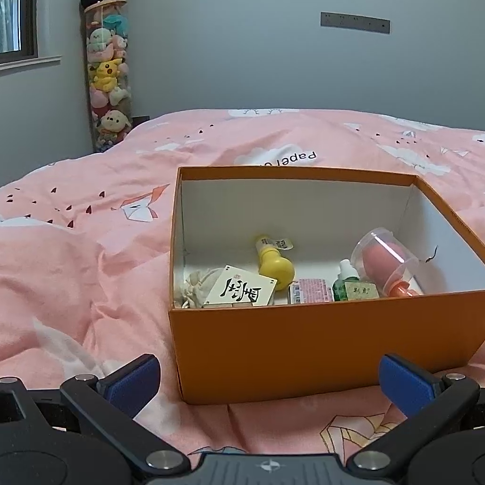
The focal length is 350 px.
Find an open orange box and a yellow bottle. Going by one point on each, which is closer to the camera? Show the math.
Open orange box: pixel (325, 341), depth ~ 24.4 cm
Yellow bottle: pixel (275, 265), depth ~ 37.4 cm
Compare the depths: 24.4 < 37.4
Closer to the camera: open orange box
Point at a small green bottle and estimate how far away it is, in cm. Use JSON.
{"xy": [341, 288], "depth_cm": 36.9}
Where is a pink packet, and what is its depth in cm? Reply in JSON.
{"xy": [310, 291], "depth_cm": 37.3}
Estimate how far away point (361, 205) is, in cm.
43.1
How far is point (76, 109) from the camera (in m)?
1.689
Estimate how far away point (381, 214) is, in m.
0.445
